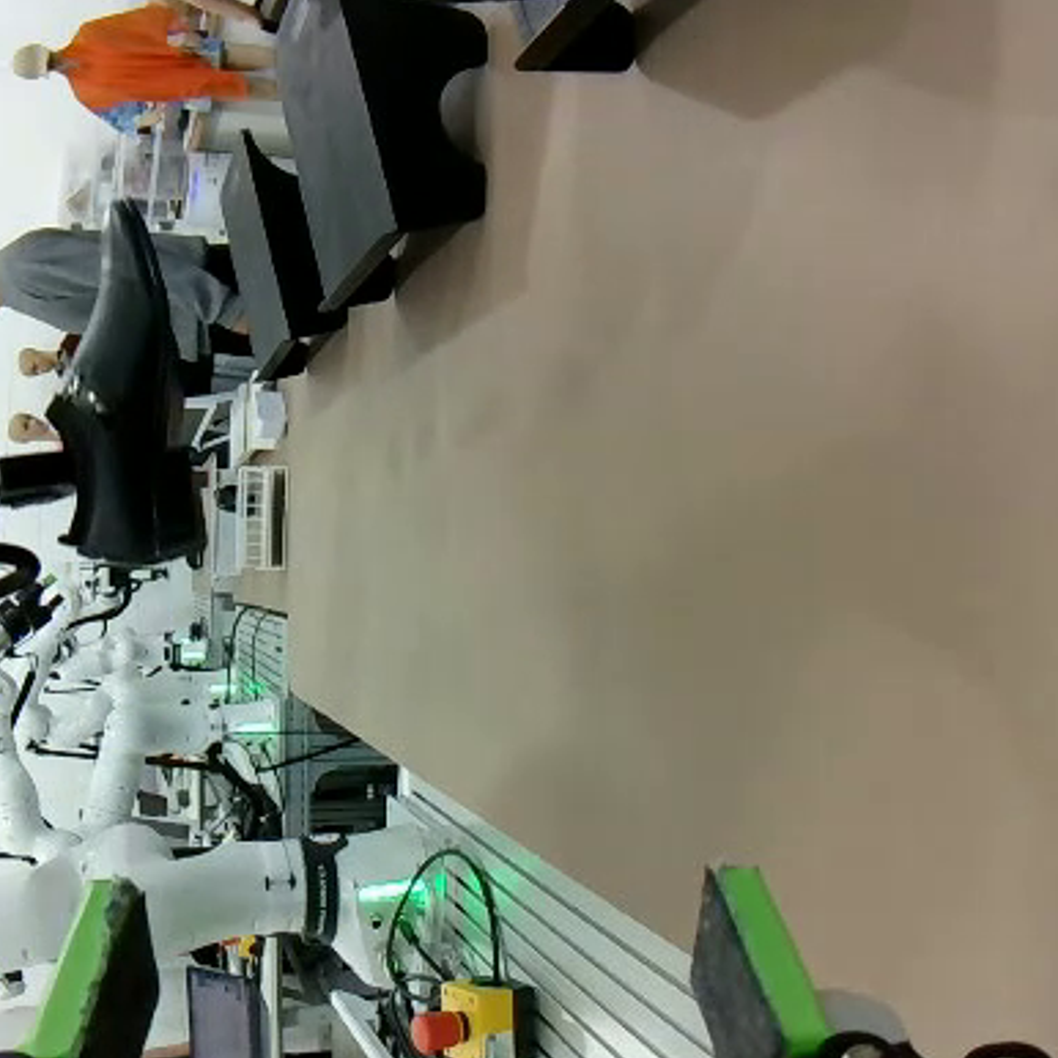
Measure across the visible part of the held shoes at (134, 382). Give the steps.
Actual size ~ 9.2 cm
Endpoints: (57, 392), (180, 377)
Size in the image = sqrt((180 - 57)**2 + (392 - 377)**2) = 124 px
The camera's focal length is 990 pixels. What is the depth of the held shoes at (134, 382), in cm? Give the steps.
Depth = focal length * actual size / size in the image = 990 * 9.2 / 124 = 73.5 cm
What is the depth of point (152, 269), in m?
0.680
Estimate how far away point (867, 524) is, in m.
0.289
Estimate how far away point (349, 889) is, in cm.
109.4
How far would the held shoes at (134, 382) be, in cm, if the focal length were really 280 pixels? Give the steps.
Depth = focal length * actual size / size in the image = 280 * 9.2 / 124 = 20.8 cm
